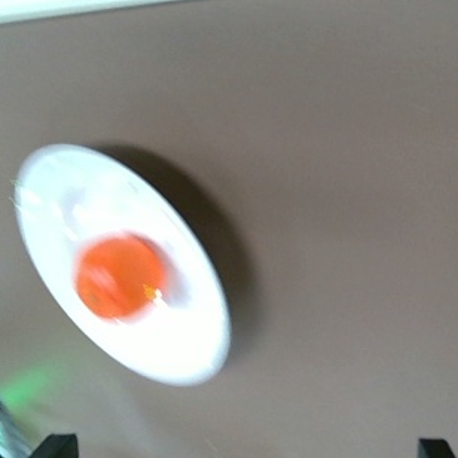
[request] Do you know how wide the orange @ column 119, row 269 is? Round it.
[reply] Something like 3 inches.
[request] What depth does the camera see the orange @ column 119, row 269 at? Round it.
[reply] 18 inches or so.
